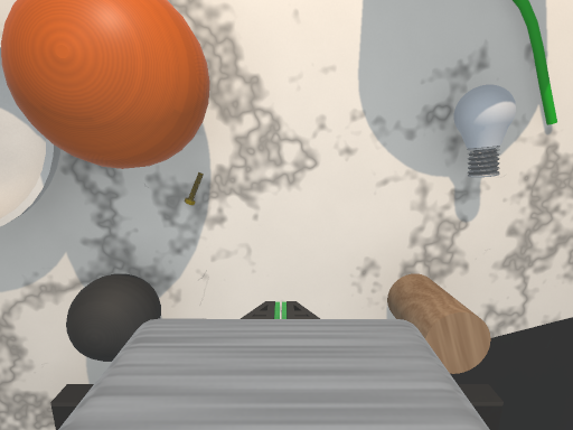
From the look of it, the cylinder at pixel x=441, y=321 is 13.4 centimeters from the camera.
Relative to the camera, the bolt at pixel x=194, y=189 sits at a depth of 15.9 centimeters.
Measured in 3D, the distance from the ball at pixel x=110, y=315 to the spot at pixel x=43, y=290 is 6.5 centimeters.
The segment joining the bolt at pixel x=194, y=189 and the spot at pixel x=414, y=121 has a length of 11.7 centimeters.
The camera sees the ball at pixel x=110, y=315 at a depth of 13.4 centimeters.
